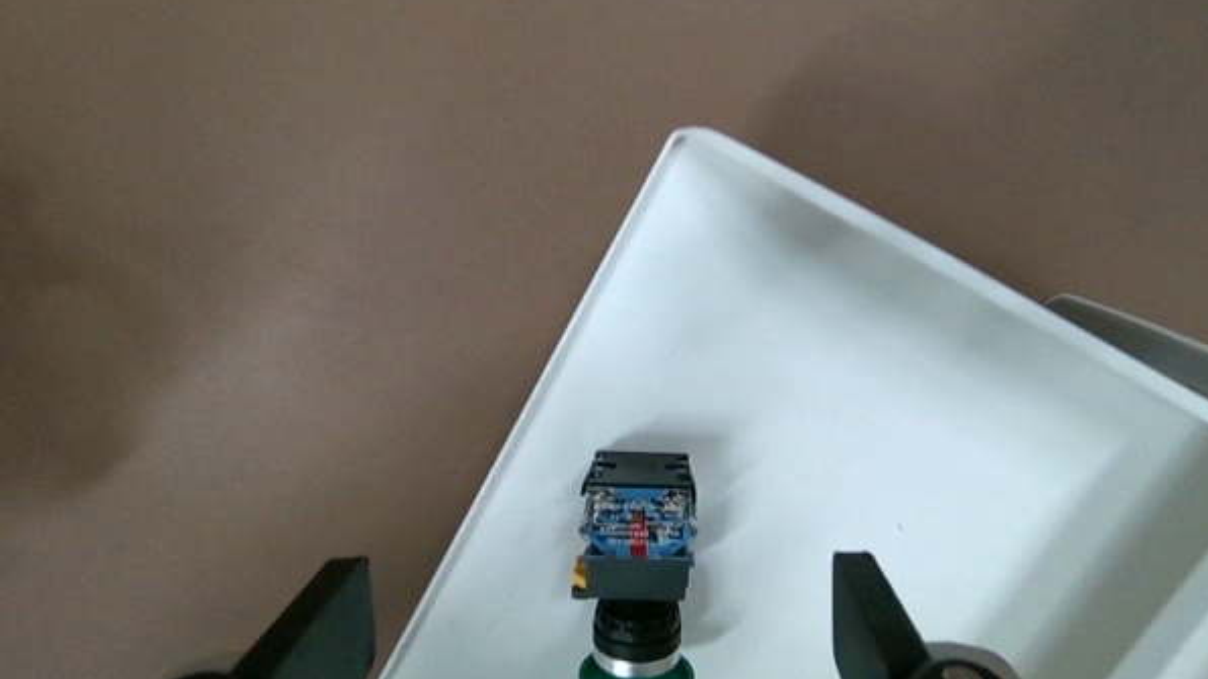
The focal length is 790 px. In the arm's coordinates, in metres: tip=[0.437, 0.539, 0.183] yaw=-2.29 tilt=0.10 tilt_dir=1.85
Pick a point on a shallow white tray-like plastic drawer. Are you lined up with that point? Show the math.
Shallow white tray-like plastic drawer: at (1065, 513)
Going straight down, the gripper lands at: (634, 400)
Offset right in the picture ≈ 0.147 m
Offset up in the picture ≈ -0.040 m
Picture right, in the arm's axes = (cos(yaw), sin(yaw)) = (cos(-2.29), sin(-2.29)) = (-0.659, -0.752)
Picture up, in the arm's axes = (-sin(yaw), cos(yaw)) = (0.752, -0.659)
Move = offset right × picture right + offset up × picture up = 0.147 × (-0.659, -0.752) + (-0.040) × (0.752, -0.659) = (-0.127, -0.084) m
Goal = tip + move = (0.437, 0.539) + (-0.127, -0.084) = (0.310, 0.455) m
Length of the move = √((-0.127)² + (-0.084)²) = 0.152 m
Lined up (within 0.02 m)? 0.152 ≥ 0.02, so no
